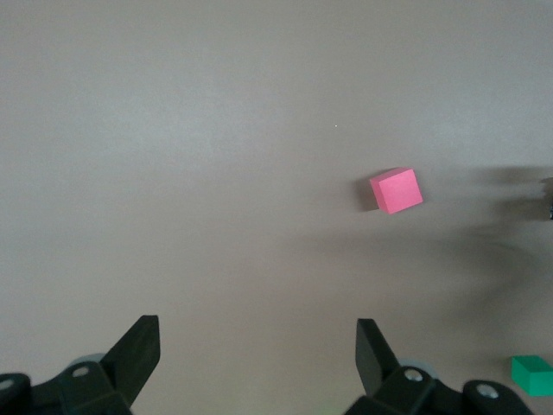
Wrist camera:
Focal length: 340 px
Relative to the gripper, how far over to the left or right is the red cube at (397, 190) in millimetres?
Right: 204 millimeters

How far forward, along the gripper's axis, is the red cube at (397, 190) from the tips of the jaws in millimetres?
About 396 millimeters

